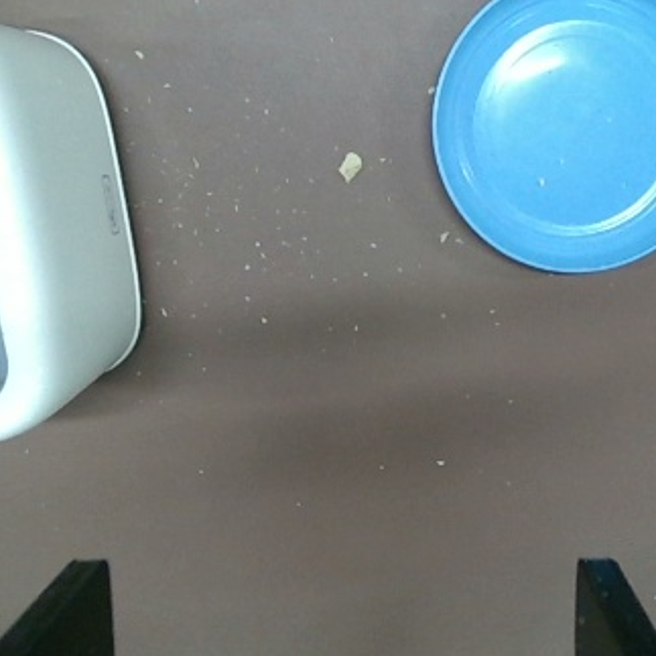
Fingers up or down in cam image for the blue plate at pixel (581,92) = up
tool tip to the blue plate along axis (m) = 0.38
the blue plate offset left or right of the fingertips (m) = right: 0.13
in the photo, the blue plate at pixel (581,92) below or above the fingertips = above
